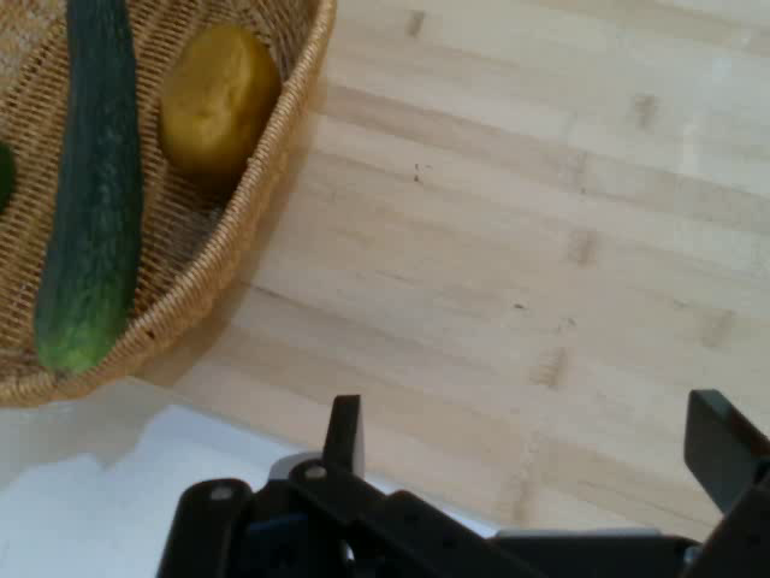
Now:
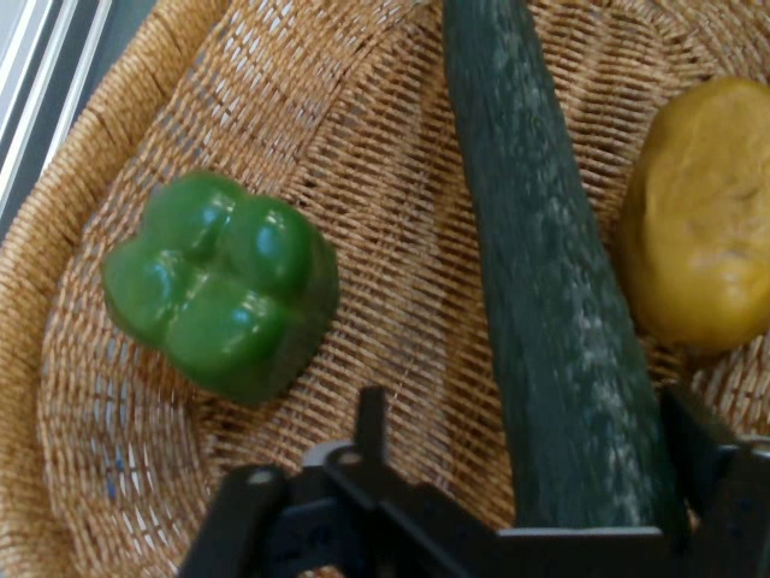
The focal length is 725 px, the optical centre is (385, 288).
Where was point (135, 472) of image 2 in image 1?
out of view
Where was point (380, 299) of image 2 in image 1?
[46, 178]
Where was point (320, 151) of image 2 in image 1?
[14, 89]
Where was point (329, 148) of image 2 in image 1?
[20, 88]
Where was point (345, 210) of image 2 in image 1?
[28, 125]
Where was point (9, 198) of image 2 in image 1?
out of view
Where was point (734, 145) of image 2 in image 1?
[208, 59]
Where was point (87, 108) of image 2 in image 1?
out of view
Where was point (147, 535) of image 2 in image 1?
out of view
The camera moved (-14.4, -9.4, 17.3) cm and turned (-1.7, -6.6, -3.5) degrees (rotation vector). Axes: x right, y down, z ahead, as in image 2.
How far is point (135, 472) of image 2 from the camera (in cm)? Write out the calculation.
Match in image 1: out of view, so can't triangulate
Depth by eye ≈ 26.1 cm
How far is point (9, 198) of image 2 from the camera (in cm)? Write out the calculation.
Match in image 1: out of view, so can't triangulate
Depth by eye ≈ 39.2 cm
